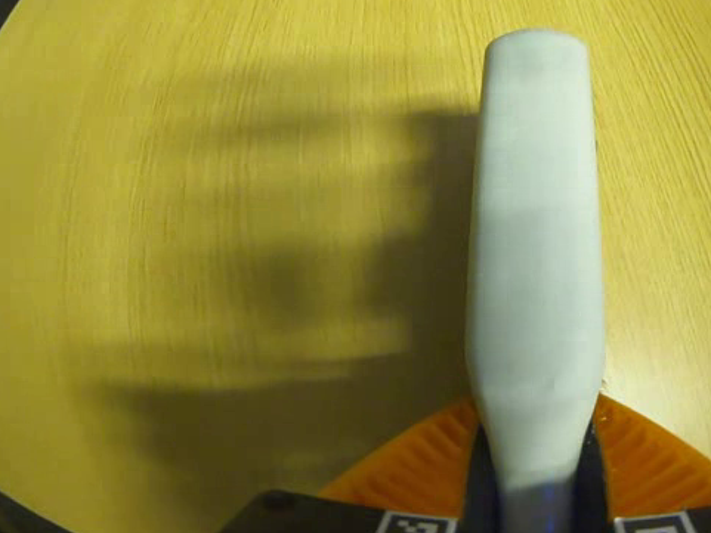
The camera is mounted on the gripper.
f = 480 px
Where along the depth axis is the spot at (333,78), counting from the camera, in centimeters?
Approx. 18.8 cm

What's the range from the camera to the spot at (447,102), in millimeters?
Approx. 178 mm

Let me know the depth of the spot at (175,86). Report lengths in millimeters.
Approx. 200 mm

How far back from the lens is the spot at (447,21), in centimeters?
Approx. 18.6 cm

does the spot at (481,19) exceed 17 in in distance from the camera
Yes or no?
No

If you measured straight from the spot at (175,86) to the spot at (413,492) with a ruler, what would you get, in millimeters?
Approx. 205 mm

